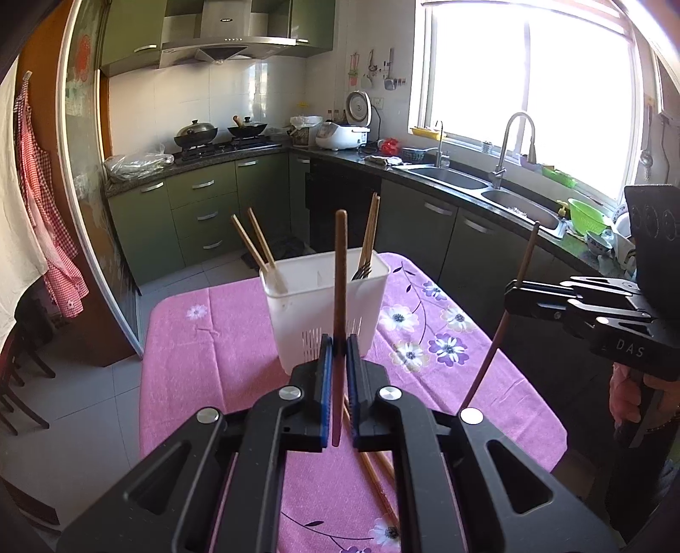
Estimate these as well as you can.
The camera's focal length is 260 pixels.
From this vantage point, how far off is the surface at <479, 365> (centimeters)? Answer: Roughly 37.1 centimeters.
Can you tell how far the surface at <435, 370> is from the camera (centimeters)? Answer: Roughly 36.7 centimeters.
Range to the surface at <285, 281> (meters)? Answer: Roughly 0.307 meters.
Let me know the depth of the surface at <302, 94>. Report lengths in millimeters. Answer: Roughly 1976 millimeters.
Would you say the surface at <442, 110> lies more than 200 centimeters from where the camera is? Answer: No.
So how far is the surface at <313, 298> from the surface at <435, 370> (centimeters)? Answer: Roughly 23.4 centimeters.
